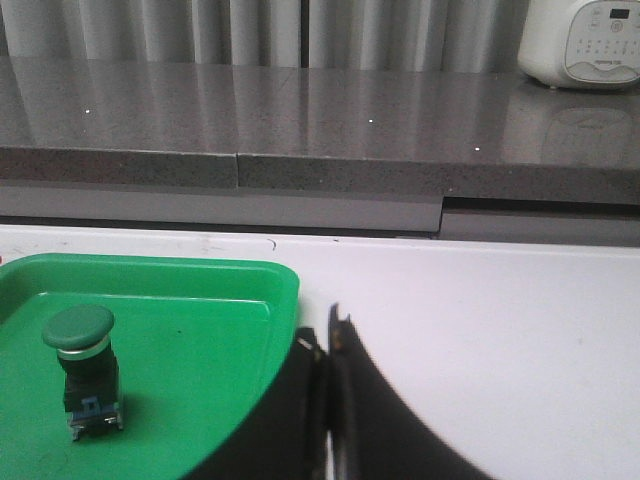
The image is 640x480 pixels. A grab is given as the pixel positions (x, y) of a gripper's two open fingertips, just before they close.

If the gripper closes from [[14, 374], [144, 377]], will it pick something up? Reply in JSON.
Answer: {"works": true}

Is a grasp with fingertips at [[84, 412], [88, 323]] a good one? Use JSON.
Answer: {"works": true}

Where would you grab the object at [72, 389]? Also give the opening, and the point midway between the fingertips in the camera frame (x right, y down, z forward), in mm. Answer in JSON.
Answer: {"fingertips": [[30, 380], [139, 347]], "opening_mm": 60, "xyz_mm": [-138, 81, 299]}

